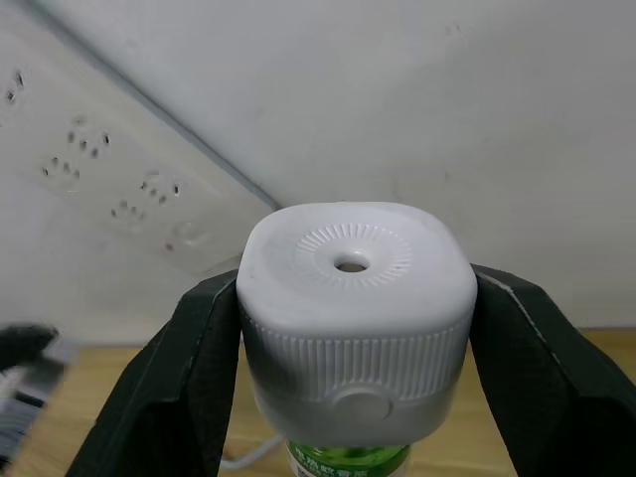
1. How far off is the mosquito repellent heater at (356, 290) from whoever took this picture?
Options: 16.9 cm | 8.1 cm
8.1 cm
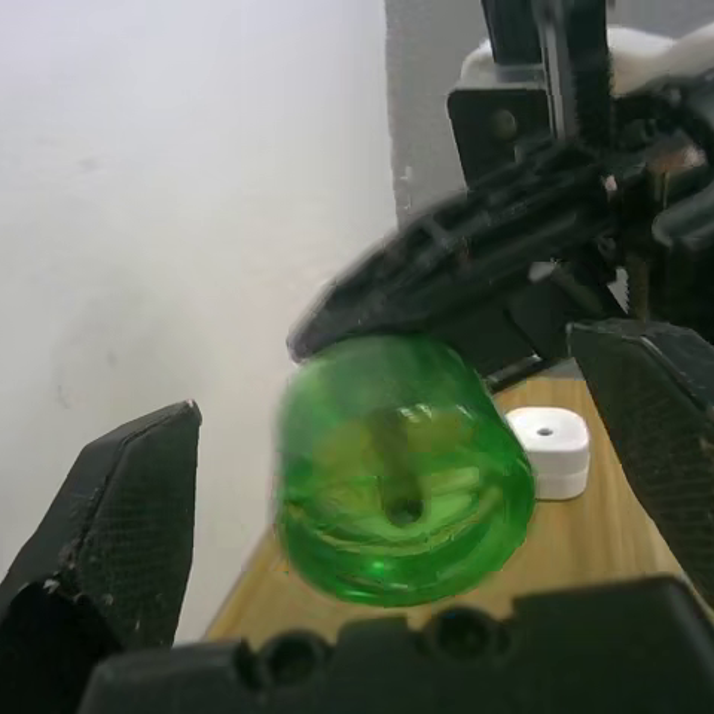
2. How far off is the green bottle at (406, 482) from whoever took this picture?
Options: 15.9 cm | 10.2 cm
10.2 cm
